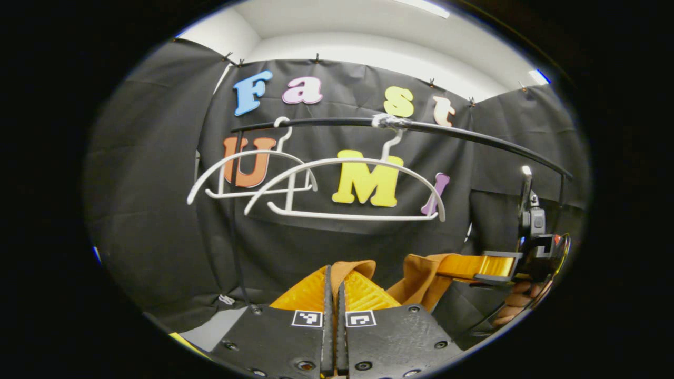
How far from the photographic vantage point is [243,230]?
774 millimetres

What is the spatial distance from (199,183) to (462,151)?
1.04 m

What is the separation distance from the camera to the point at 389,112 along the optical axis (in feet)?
2.50

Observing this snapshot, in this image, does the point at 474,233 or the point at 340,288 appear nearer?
the point at 340,288

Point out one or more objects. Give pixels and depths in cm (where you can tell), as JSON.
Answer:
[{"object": "brown cloth", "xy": [421, 273]}, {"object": "rail", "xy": [421, 128], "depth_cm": 20.6}]

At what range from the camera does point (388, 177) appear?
2.554ft

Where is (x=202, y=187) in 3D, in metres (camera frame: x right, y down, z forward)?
(-0.740, -0.030, 0.714)

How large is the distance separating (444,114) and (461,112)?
5.44 inches

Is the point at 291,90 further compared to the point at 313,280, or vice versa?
the point at 291,90

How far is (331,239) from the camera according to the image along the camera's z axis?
0.79m

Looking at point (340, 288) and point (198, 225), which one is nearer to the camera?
point (340, 288)

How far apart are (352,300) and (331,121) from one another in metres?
0.28

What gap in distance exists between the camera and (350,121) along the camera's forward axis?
0.836 ft

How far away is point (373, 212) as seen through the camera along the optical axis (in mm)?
807

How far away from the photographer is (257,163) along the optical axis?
2.502 feet

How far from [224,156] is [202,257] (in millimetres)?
675

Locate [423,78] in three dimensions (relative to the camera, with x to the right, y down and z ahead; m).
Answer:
(0.536, -0.795, 0.700)

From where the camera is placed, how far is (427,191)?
0.78 meters
